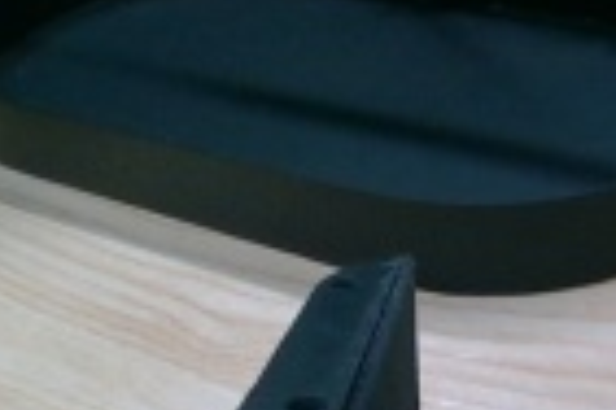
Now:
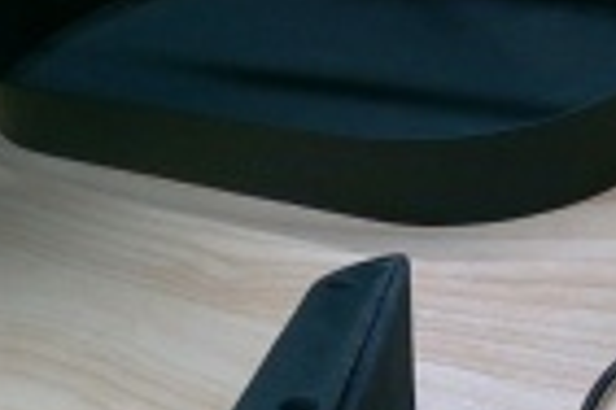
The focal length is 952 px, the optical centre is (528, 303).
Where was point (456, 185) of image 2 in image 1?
[484, 254]
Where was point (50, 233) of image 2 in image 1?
[20, 268]
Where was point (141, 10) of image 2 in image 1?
[134, 9]
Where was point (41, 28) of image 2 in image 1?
[23, 22]
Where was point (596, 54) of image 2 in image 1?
out of view
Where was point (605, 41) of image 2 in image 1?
out of view
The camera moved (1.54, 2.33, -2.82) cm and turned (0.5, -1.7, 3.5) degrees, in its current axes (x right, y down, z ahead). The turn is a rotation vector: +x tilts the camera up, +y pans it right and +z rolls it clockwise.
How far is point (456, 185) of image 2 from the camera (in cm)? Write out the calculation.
In image 1: (484, 254)
Lens distortion: small
With the camera's turn undone = (484, 254) rotated by (-0.5, 1.7, -3.5) degrees = (510, 264)
Shift in y = 264 - 185 = 79 px
Pixels from centre = 264 - 303 = -39 px
Depth = (focal length · move down - pixels from centre · move ahead) / shift = (952 · 2.33 - (-39) · (-2.82)) / 79 = (2218.16 - 109.98) / 79 = 2108.18 / 79 = 26.7 cm
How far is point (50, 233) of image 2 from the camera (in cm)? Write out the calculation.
In image 1: (20, 268)
Lens distortion: small
With the camera's turn undone = (20, 268) rotated by (-0.5, 1.7, -3.5) degrees = (55, 307)
Shift in y = 307 - 233 = 74 px
Pixels from centre = 307 - 303 = 4 px
Depth = (focal length · move down - pixels from centre · move ahead) / shift = (952 · 2.33 - 4 · (-2.82)) / 74 = (2218.16 - (-11.28)) / 74 = 2229.44 / 74 = 30.1 cm
